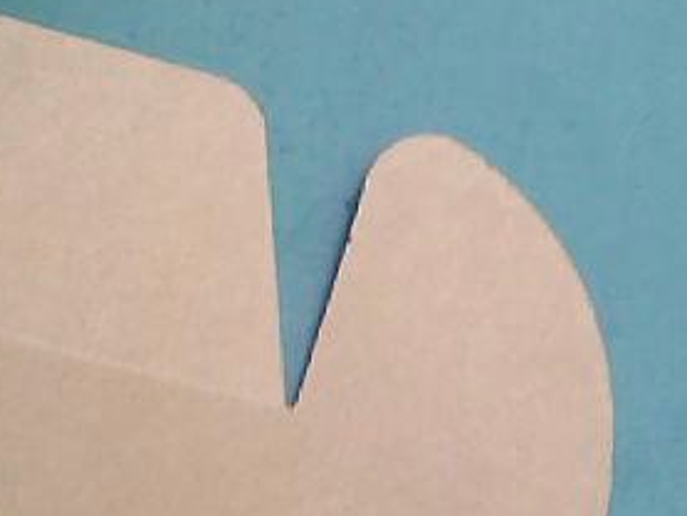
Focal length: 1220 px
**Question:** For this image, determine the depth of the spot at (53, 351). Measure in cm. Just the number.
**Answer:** 36.2

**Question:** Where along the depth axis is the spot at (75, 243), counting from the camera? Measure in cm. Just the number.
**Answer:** 37.0

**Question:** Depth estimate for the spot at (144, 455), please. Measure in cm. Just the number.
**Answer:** 35.9

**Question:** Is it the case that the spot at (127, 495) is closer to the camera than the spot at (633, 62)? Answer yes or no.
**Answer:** yes

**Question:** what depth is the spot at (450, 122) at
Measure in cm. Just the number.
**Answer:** 40.0

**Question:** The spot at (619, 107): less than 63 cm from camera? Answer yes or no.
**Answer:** yes

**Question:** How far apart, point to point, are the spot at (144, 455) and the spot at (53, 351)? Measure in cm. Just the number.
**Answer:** 4.2

